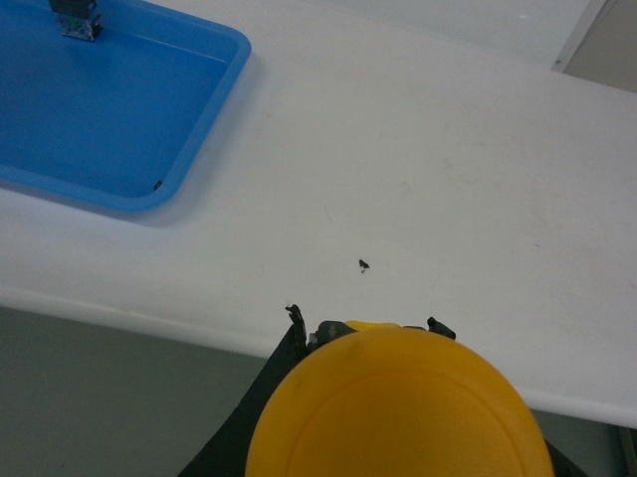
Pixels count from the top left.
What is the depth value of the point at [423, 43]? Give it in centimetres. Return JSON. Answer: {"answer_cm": 54.5}
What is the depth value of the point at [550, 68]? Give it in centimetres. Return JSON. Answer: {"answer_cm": 58.9}
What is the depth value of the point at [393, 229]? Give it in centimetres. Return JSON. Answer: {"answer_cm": 36.8}
